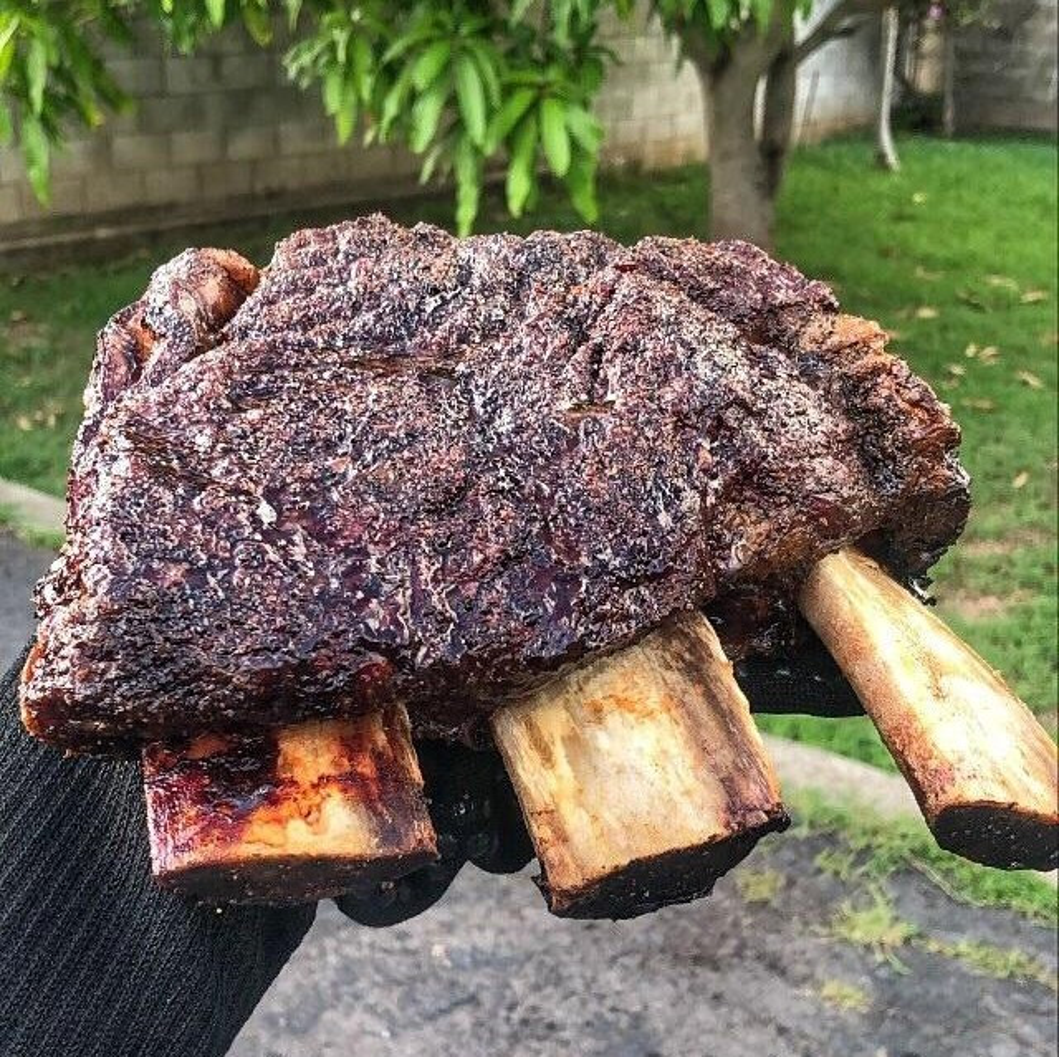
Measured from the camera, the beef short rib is 0.400m away.
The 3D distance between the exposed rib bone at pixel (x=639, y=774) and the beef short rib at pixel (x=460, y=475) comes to 0.075m.
